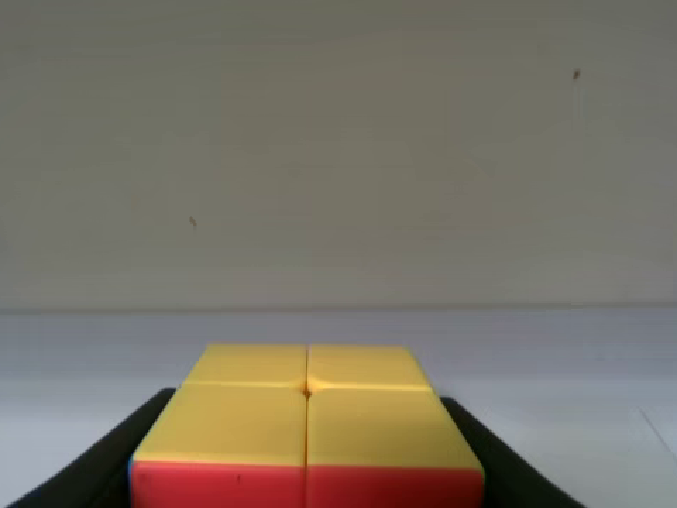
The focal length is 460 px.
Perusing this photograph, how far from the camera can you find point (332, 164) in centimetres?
19.4

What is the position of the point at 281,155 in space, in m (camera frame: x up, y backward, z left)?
(0.041, -0.191, 0.024)

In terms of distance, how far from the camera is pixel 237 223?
205 mm

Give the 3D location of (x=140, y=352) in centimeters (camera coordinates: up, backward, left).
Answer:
(-4.4, -20.0, 8.8)

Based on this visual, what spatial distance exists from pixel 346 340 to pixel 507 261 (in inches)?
3.27

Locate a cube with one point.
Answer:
(315, 422)

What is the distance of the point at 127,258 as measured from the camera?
0.695 ft

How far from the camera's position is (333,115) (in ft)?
0.606

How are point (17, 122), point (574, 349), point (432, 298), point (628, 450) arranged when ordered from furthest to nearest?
1. point (432, 298)
2. point (574, 349)
3. point (17, 122)
4. point (628, 450)

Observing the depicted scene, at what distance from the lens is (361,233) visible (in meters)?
0.210

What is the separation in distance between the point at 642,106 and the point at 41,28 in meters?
0.232

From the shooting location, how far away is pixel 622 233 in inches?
8.44

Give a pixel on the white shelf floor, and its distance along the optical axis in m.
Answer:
[28, 352], 0.199 m

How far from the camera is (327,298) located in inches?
8.88

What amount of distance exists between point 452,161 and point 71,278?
18.5 cm

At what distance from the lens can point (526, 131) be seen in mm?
192

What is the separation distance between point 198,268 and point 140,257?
0.090ft

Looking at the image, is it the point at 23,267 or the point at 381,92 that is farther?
the point at 23,267

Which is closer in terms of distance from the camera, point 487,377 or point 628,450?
point 628,450
